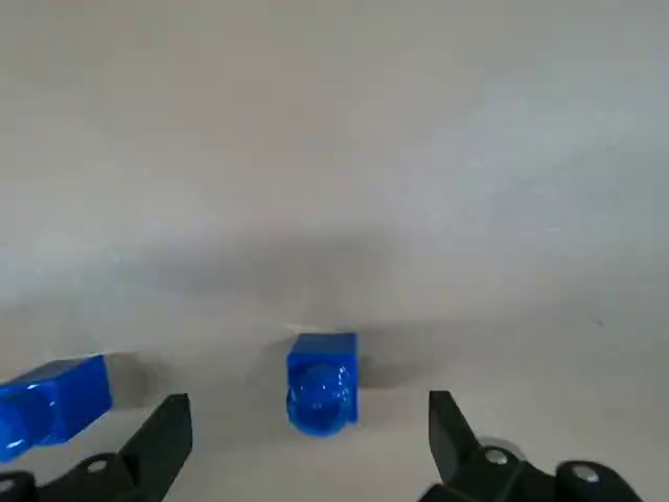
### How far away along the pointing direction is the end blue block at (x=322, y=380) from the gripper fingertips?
2.1 centimeters in the pointing direction.

